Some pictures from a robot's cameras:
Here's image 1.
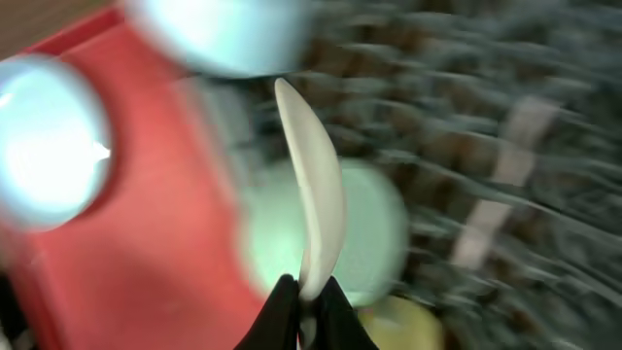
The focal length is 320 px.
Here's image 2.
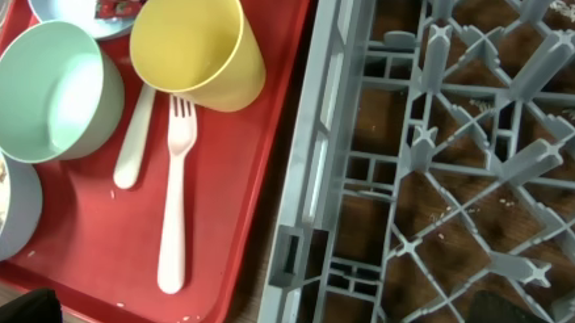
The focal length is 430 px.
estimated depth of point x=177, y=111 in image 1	32.5 cm
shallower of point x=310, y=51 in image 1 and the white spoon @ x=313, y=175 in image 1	The white spoon @ x=313, y=175 in image 1
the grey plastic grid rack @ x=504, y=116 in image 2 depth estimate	27.2 cm
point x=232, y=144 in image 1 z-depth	22.3 cm
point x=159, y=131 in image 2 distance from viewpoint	34.3 cm
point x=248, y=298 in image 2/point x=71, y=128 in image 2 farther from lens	Point x=71, y=128 in image 2
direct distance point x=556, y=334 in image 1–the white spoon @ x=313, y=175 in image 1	30.7 cm
